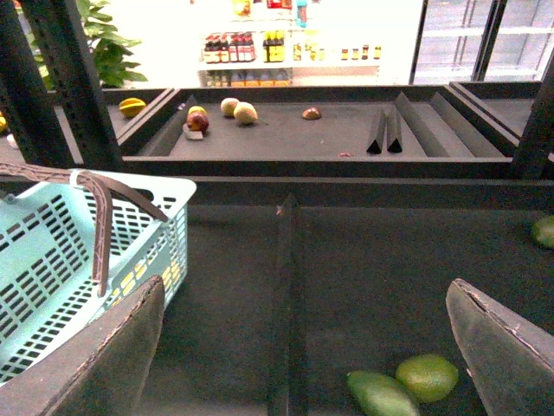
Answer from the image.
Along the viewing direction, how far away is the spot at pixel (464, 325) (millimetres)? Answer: The spot at pixel (464, 325) sits about 91 millimetres away.
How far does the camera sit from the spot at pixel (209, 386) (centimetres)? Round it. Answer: The spot at pixel (209, 386) sits about 49 centimetres away.
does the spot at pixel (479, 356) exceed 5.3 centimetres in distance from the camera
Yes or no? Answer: yes
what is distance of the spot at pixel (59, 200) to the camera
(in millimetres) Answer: Its depth is about 617 millimetres.
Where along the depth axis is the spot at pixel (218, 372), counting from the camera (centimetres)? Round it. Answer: 50 centimetres from the camera.
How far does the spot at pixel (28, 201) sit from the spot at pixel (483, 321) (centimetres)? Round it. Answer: They're about 66 centimetres apart.
